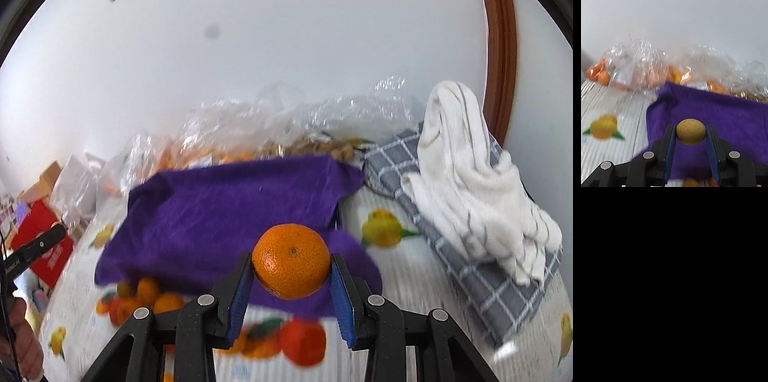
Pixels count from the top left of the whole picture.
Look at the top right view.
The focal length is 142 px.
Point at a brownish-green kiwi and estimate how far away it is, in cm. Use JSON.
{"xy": [691, 131], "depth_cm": 11.1}
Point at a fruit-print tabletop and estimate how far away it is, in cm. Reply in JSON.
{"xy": [584, 112], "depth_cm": 23.8}
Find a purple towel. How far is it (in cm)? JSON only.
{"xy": [730, 123], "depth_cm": 33.8}
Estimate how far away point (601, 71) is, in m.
0.32
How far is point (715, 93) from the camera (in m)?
0.37
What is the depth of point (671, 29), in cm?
38.9
